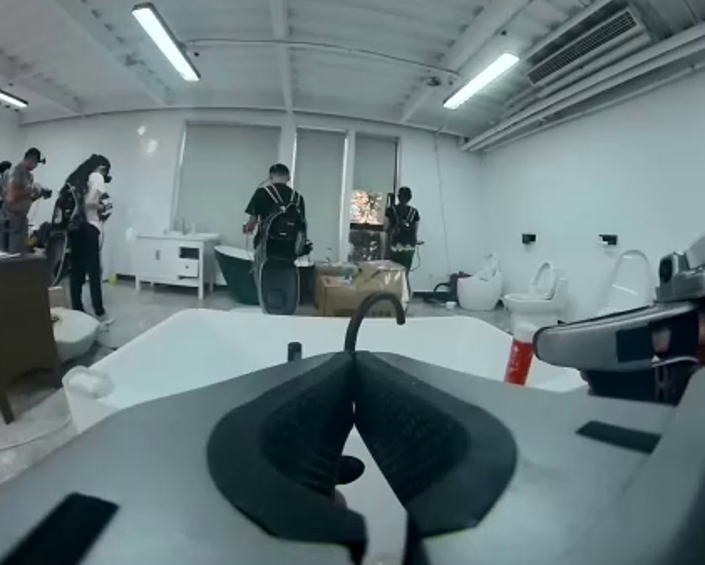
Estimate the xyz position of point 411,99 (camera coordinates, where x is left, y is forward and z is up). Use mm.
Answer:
(-1214, 4227, 3682)

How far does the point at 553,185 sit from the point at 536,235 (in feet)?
3.347

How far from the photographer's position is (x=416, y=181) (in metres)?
5.437

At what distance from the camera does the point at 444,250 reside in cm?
572.3

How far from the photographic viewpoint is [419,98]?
3855 millimetres

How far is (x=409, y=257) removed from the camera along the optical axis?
451.6cm

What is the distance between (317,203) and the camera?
5.453 metres

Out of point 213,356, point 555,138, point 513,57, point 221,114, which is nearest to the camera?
point 213,356

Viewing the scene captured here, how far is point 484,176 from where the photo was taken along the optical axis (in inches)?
218.77

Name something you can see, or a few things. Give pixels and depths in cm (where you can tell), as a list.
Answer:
- spout [354, 326]
- red bottle [518, 357]: 80.3 cm

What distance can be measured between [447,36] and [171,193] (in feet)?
19.715

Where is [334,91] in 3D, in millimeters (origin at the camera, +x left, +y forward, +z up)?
(398, 4230, 3867)

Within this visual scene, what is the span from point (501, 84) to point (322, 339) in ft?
16.739

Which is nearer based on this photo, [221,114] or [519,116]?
[519,116]

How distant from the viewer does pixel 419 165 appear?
5396 millimetres

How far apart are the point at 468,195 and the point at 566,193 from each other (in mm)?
2473

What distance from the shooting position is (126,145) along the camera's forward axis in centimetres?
414.0

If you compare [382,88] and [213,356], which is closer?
[213,356]
